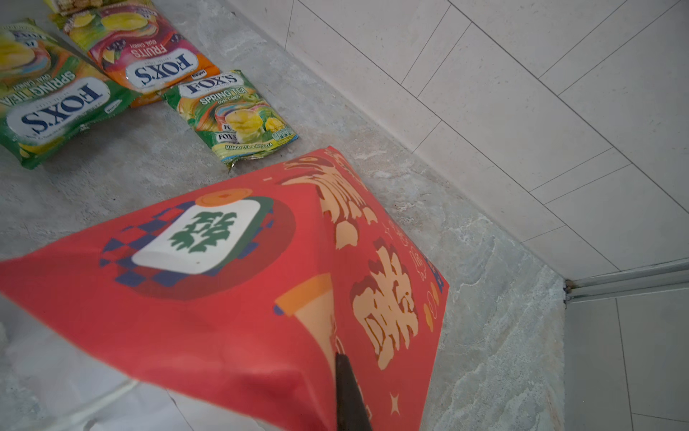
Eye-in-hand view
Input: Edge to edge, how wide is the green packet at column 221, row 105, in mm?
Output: About 142 mm across.
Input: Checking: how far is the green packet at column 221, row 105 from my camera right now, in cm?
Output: Roughly 34.1 cm.
